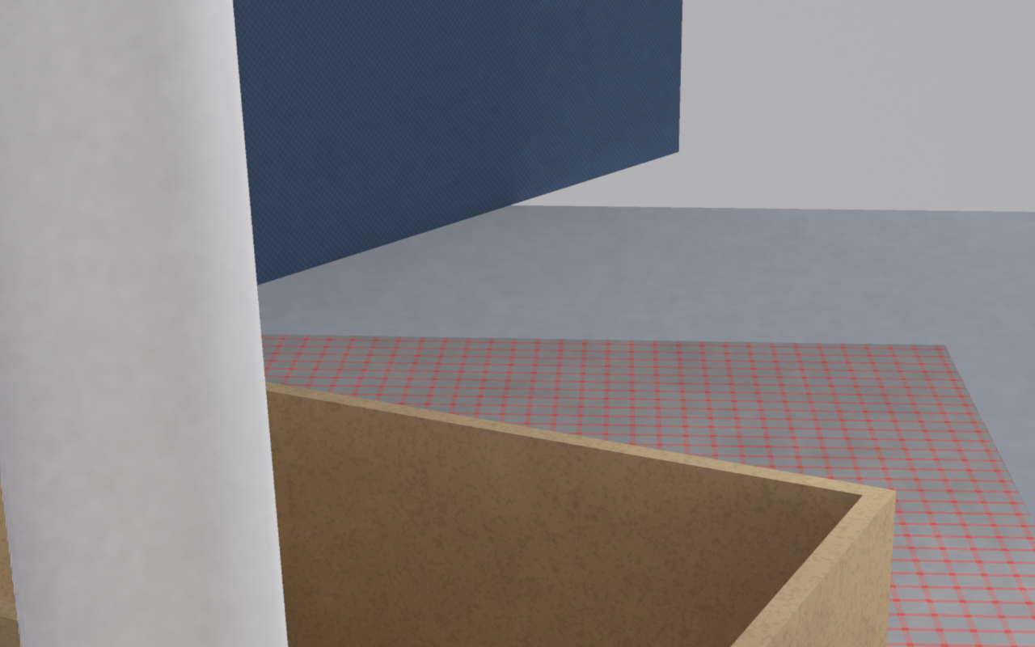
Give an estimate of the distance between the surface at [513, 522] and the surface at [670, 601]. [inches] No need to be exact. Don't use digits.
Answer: four inches
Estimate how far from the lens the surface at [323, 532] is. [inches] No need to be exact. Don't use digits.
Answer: forty-three inches
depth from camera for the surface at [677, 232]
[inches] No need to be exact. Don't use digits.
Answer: two hundred two inches
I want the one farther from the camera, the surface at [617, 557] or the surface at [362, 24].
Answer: the surface at [362, 24]
